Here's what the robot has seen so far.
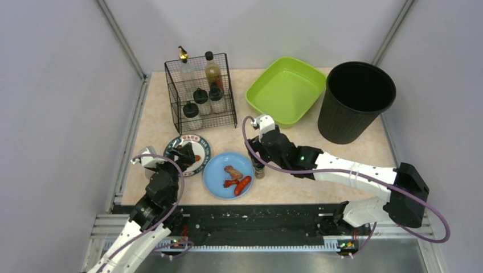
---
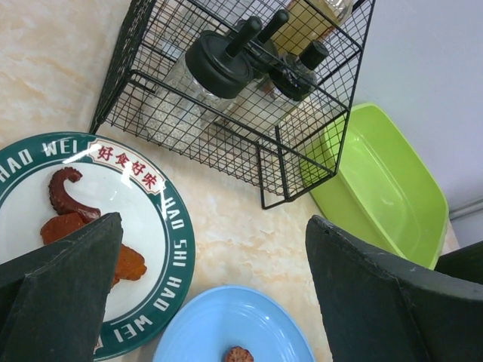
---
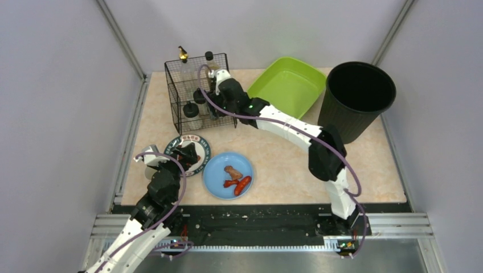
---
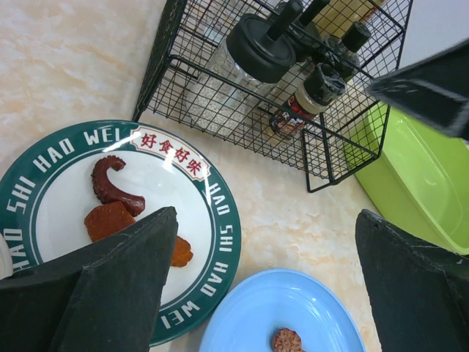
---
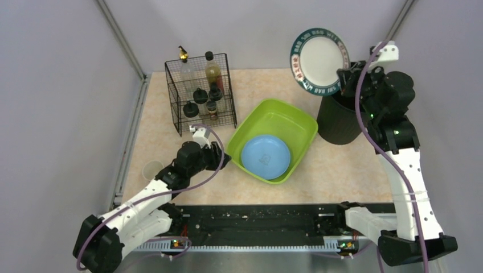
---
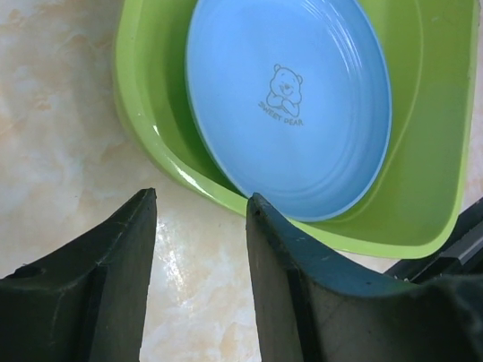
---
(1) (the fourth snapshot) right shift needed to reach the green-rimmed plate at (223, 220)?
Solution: no
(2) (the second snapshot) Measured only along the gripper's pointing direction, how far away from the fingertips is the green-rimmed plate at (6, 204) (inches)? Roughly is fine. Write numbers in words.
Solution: three inches
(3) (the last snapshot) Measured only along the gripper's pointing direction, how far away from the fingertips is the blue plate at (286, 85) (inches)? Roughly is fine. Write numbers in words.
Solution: six inches
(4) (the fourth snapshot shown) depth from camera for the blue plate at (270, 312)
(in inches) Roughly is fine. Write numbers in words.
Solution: twelve inches
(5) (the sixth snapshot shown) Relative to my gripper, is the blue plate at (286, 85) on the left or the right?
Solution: right
